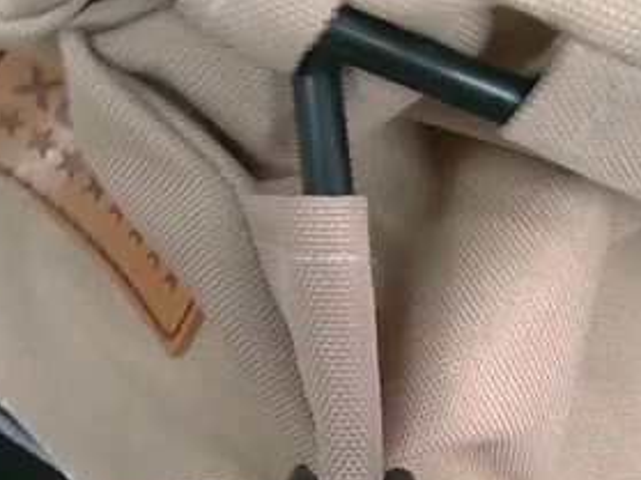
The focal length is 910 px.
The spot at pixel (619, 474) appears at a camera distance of 15.9 cm.
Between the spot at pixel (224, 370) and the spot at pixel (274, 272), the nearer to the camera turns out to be the spot at pixel (274, 272).
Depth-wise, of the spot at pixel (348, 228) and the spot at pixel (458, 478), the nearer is the spot at pixel (348, 228).
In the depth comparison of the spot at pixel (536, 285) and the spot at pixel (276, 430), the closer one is the spot at pixel (536, 285).
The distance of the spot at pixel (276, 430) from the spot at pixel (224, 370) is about 1.4 cm.
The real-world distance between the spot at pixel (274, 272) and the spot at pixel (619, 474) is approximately 8.4 cm.
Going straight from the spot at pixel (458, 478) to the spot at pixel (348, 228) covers 5.0 cm.
